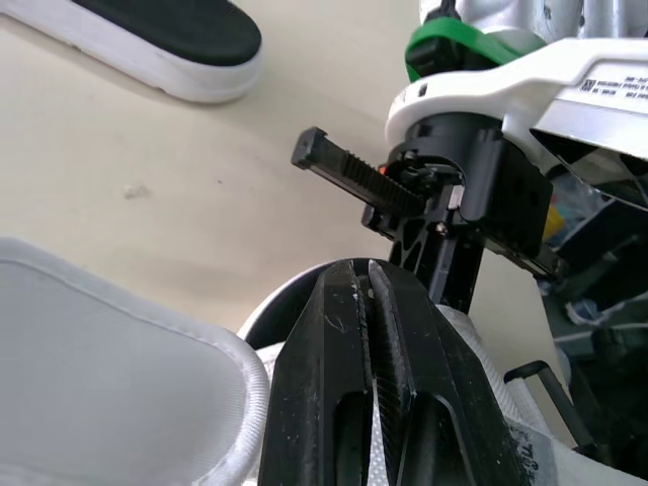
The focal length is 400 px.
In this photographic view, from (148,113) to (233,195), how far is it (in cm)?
6.3

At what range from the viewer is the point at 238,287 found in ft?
0.563

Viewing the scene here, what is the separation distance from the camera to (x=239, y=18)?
23.8cm

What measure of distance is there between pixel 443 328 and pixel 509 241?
0.238 feet

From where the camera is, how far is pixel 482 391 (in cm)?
6.1

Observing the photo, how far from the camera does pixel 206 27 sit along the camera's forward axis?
0.717 ft

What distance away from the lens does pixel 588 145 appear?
0.331 feet

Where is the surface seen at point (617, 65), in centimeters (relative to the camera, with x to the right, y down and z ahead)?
(7.2, -4.5, 9.7)

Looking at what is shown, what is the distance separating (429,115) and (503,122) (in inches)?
1.00

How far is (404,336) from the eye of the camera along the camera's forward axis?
2.56 inches

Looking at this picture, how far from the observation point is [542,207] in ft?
0.438

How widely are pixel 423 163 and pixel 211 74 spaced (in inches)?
5.27

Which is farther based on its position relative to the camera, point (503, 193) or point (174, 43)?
point (174, 43)

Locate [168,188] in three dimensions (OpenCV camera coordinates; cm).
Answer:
(-7.3, -2.6, 18.4)

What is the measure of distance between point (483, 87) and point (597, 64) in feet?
0.101

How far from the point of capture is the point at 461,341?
0.067 m

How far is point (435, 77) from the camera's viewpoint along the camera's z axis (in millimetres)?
136

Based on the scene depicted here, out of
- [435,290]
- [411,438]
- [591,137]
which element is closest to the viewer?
[411,438]

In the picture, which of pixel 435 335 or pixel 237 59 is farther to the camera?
pixel 237 59

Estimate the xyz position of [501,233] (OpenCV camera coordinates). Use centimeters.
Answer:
(5.5, -0.4, 12.5)

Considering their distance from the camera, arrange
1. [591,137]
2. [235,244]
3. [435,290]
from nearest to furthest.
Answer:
[591,137]
[435,290]
[235,244]

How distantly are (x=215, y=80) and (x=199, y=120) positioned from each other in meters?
0.023

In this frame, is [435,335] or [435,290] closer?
[435,335]
